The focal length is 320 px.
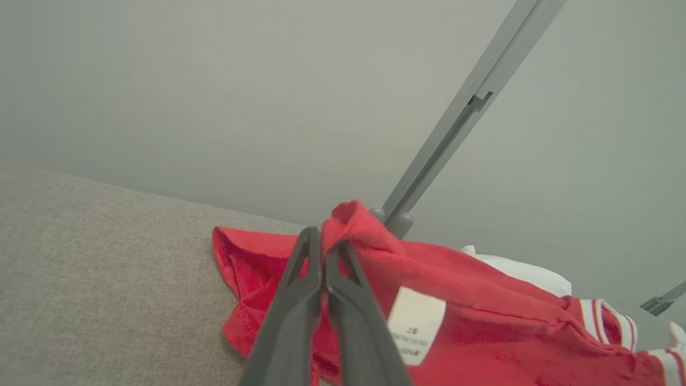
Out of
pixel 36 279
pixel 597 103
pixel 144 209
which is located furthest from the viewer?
pixel 597 103

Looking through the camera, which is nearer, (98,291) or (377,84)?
(98,291)

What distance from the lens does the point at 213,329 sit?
166 mm

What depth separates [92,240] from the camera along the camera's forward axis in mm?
180

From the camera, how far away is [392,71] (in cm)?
43.7

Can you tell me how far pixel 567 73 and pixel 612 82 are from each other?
80 millimetres

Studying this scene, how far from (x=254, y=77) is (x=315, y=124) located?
0.340 feet

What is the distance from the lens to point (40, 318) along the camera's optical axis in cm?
13.4

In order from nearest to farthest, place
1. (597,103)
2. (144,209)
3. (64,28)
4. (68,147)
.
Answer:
(144,209) → (64,28) → (68,147) → (597,103)

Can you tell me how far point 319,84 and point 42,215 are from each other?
1.089 feet

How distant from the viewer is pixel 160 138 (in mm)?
437

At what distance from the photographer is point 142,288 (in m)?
0.168

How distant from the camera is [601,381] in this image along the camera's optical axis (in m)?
0.201

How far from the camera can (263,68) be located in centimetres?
40.8

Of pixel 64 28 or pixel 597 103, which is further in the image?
pixel 597 103

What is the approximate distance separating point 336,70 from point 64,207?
333 millimetres

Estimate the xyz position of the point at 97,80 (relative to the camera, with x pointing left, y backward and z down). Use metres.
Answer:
(0.306, -0.385, -0.141)

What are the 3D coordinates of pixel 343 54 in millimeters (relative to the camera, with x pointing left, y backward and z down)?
(1, -412, -174)

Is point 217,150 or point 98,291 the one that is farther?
point 217,150

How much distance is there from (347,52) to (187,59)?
197 mm

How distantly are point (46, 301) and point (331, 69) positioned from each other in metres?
0.374

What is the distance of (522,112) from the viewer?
0.502m

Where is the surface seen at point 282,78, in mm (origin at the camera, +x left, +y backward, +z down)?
(80, -419, -148)
